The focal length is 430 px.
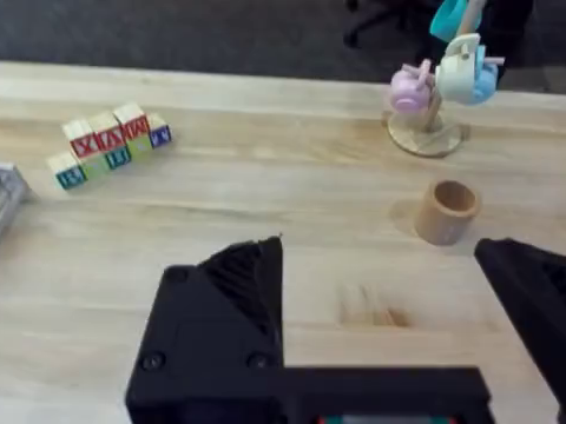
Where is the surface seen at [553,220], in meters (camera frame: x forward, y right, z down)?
(0.524, 0.331, 0.011)

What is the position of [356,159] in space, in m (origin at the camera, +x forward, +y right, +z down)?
(0.577, 0.099, -0.070)

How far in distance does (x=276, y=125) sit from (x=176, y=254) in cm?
24.5

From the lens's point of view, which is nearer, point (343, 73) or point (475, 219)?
point (475, 219)

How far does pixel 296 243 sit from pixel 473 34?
295 millimetres

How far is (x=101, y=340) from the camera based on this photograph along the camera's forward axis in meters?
0.417

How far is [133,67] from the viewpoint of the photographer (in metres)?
2.123

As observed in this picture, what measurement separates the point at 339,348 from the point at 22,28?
8.587 ft

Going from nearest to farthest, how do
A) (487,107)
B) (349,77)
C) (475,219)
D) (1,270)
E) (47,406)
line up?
(47,406)
(1,270)
(475,219)
(487,107)
(349,77)

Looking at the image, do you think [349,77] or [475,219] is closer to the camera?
[475,219]

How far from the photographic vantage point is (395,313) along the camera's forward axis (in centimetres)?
44.4

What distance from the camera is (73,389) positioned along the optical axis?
389 millimetres

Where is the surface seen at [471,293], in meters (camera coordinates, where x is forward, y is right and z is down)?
(0.460, 0.202, 0.088)

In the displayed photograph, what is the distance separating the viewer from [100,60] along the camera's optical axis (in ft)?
7.040

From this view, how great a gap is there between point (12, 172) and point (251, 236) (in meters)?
0.285

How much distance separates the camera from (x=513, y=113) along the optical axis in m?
0.647

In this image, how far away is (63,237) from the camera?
487 mm

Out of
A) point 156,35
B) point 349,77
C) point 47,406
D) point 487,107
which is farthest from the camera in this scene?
point 156,35

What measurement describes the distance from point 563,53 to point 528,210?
7.235 feet

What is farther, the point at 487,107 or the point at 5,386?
the point at 487,107

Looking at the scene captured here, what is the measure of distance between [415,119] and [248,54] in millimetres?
1795

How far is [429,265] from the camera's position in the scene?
480 millimetres

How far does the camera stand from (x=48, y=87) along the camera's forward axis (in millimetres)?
647
